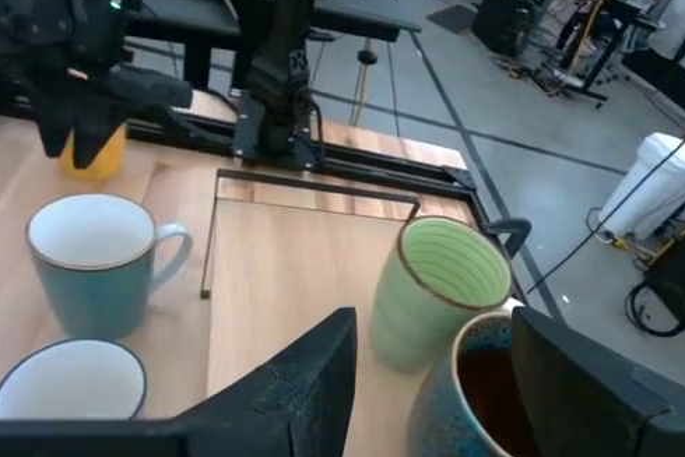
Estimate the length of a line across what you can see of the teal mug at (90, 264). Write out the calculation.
Physical size ≈ 11.8 cm
Edge pixels: (56, 312), (135, 202)
Apparent size = sqrt((135 - 56)^2 + (312 - 202)^2) = 135 px
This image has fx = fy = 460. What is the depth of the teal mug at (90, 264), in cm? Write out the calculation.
Depth = focal length * physical size / apparent size = 460 * 11.8 / 135 = 40.2 cm
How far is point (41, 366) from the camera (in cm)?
30.8
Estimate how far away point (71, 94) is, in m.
0.35
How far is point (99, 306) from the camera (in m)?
0.40
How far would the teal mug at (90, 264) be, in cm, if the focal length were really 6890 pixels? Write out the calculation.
Depth = focal length * physical size / apparent size = 6890 * 11.8 / 135 = 602.2 cm
